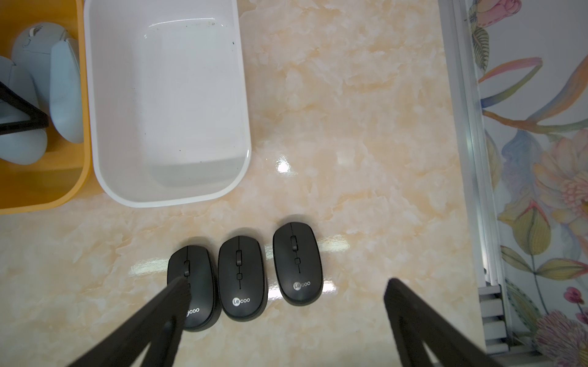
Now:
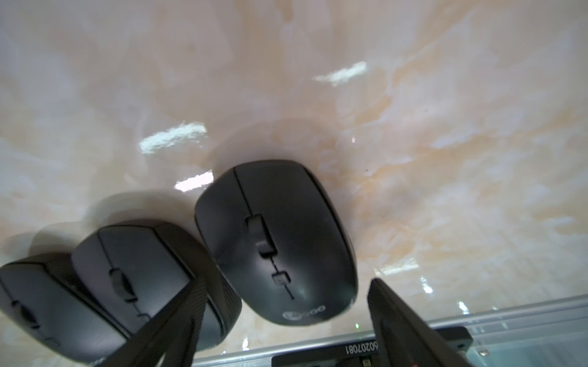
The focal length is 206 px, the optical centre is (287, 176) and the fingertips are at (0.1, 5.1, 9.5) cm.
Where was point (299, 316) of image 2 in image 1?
[300, 287]
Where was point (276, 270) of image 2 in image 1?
[296, 257]
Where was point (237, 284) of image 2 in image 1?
[278, 264]
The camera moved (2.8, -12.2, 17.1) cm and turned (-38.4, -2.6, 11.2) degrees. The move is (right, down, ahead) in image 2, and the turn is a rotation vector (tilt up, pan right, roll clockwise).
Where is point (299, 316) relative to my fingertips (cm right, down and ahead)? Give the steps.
In image 1: (300, 287)
Lens distortion: small
With the camera's turn undone = (300, 287) rotated by (38.4, 2.6, -11.2) degrees = (314, 135)
Disparity in y = 135 - 316 = -181 px
Pixels from centre = 135 - 176 = -41 px
Depth = (focal length * move down - pixels from centre * move ahead) / disparity = (206 * (-12.2) - (-41) * 17.1) / (-181) = (-2513.2 - (-701.1)) / (-181) = -1812.1 / (-181) = 10.0 cm
Right of the camera: about 0.6 cm
Down from the camera: about 6.4 cm
Offset = (right, down, depth) - fingertips = (0.6, 6.4, 10.0) - (0.1, 5.1, 9.5) = (0.5, 1.3, 0.5) cm
Between the fingers? maybe
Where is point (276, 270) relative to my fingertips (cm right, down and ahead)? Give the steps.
In image 1: (296, 257)
Lens distortion: small
With the camera's turn undone = (296, 257) rotated by (38.4, 2.6, -11.2) degrees = (307, 110)
Disparity in y = 110 - 270 = -160 px
Pixels from centre = 110 - 176 = -66 px
Depth = (focal length * move down - pixels from centre * move ahead) / disparity = (206 * (-12.2) - (-66) * 17.1) / (-160) = (-2513.2 - (-1128.6)) / (-160) = -1384.6 / (-160) = 8.7 cm
Right of the camera: about -0.4 cm
Down from the camera: about 3.7 cm
Offset = (right, down, depth) - fingertips = (-0.4, 3.7, 8.7) - (0.1, 5.1, 9.5) = (-0.5, -1.4, -0.8) cm
Between the fingers? maybe
